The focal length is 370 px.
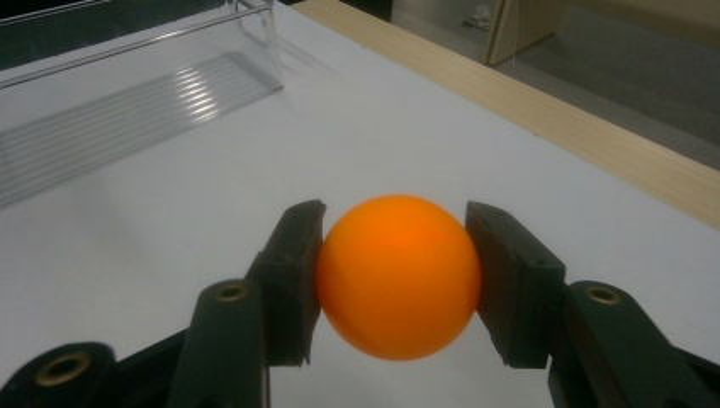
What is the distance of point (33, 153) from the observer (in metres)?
0.274

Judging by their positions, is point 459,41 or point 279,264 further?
point 459,41

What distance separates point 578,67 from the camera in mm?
1690

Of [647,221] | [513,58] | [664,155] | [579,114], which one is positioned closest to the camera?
[647,221]

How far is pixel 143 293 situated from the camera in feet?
0.663

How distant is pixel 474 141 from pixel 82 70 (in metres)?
0.363

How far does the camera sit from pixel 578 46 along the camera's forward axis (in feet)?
5.957

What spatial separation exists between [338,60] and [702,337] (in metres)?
0.343

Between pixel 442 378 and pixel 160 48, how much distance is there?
39.4 centimetres

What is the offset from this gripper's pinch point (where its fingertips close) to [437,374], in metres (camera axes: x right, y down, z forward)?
(0.028, 0.075, 0.064)

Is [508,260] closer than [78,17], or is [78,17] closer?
[508,260]

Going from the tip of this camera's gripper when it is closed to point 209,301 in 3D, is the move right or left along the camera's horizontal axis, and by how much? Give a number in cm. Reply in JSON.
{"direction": "left", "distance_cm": 3.5}

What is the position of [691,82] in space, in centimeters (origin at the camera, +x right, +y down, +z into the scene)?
(145.7, -53.1, 160.8)

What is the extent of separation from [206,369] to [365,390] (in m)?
0.140

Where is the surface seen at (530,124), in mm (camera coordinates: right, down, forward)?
(160, -73, 343)

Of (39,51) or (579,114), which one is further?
(579,114)

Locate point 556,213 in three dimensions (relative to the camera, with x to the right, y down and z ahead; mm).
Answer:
(129, 6, 242)

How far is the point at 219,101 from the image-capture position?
319 millimetres

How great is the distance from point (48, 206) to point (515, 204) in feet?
1.016

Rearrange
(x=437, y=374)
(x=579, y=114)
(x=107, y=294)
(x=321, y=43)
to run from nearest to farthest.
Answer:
(x=437, y=374) < (x=107, y=294) < (x=579, y=114) < (x=321, y=43)

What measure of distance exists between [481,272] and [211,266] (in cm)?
17.3

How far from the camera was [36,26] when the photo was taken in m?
0.271

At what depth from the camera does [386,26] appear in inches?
18.52

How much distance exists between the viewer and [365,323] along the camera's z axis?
0.074 metres

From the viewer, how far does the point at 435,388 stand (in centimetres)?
17.2

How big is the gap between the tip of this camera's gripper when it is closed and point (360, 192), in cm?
14.1

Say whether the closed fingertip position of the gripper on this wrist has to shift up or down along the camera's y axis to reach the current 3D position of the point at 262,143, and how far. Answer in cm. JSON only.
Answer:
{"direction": "up", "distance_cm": 5.3}
